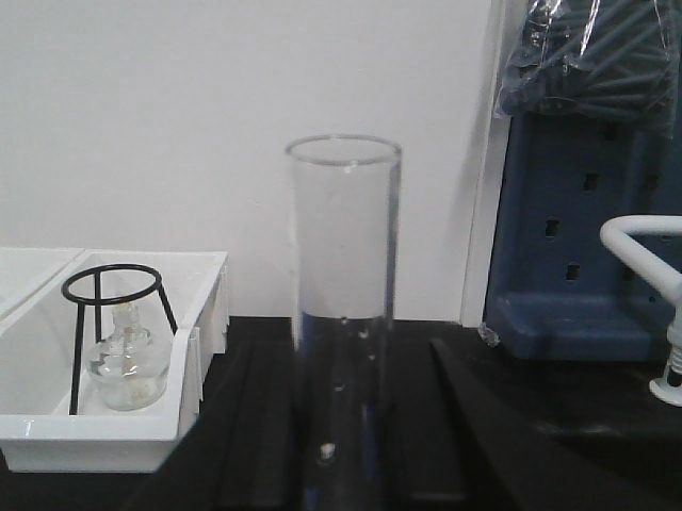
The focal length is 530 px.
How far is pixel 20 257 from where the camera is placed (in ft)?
1.931

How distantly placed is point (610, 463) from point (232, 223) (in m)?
0.472

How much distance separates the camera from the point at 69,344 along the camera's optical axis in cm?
51.7

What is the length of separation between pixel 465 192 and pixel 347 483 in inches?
22.71

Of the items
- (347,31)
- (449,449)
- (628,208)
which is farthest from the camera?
(628,208)

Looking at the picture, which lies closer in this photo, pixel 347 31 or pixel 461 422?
pixel 461 422

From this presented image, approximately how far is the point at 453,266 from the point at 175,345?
37.4 cm

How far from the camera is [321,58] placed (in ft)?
1.921

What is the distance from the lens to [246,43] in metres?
0.579

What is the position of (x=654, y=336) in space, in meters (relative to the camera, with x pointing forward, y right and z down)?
(0.582, 0.343, 0.105)

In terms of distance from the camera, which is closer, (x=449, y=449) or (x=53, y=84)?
(x=449, y=449)

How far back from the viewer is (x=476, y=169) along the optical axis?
63.0 centimetres

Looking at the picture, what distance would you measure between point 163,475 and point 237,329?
59.8 centimetres

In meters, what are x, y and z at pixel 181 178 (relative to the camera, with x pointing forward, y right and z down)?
(0.630, -0.188, -0.075)

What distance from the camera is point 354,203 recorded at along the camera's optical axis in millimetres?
95

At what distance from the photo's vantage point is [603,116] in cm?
52.8

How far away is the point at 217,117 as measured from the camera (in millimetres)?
606

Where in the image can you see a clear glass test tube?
(341, 309)
